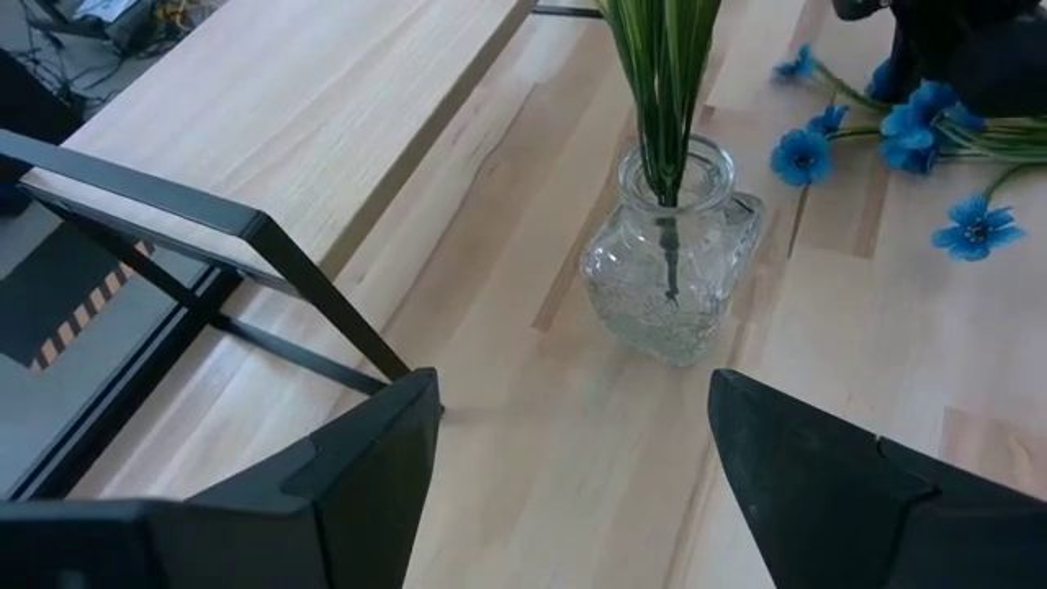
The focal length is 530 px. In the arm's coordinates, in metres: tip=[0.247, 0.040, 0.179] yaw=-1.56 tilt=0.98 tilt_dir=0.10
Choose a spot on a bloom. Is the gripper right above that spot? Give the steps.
Bloom: pixel (984, 231)
Where the gripper would land: (601, 556)
Offset right in the picture ≈ 0.203 m
Offset up in the picture ≈ 0.133 m
Picture right, in the arm's axes = (cos(yaw), sin(yaw)) = (cos(-1.56), sin(-1.56)) = (0.011, -1.000)
Picture up, in the arm's axes = (-sin(yaw), cos(yaw)) = (1.000, 0.011)
Move = offset right × picture right + offset up × picture up = 0.203 × (0.011, -1.000) + 0.133 × (1.000, 0.011) = (0.135, -0.202) m
Goal = tip + move = (0.247, 0.040) + (0.135, -0.202) = (0.382, -0.162) m
Distance to move = √(0.135² + (-0.202)²) = 0.243 m
Lined up (within 0.02 m)? 0.243 ≥ 0.02, so no
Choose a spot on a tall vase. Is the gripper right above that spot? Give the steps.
Tall vase: pixel (666, 256)
Where the gripper would land: (601, 556)
Offset right in the picture ≈ 0.038 m
Offset up in the picture ≈ 0.095 m
Picture right, in the arm's axes = (cos(yaw), sin(yaw)) = (cos(-1.56), sin(-1.56)) = (0.011, -1.000)
Picture up, in the arm's axes = (-sin(yaw), cos(yaw)) = (1.000, 0.011)
Move = offset right × picture right + offset up × picture up = 0.038 × (0.011, -1.000) + 0.095 × (1.000, 0.011) = (0.095, -0.037) m
Goal = tip + move = (0.247, 0.040) + (0.095, -0.037) = (0.342, 0.003) m
Distance to move = √(0.095² + (-0.037)²) = 0.102 m
Lined up (within 0.02 m)? 0.102 ≥ 0.02, so no
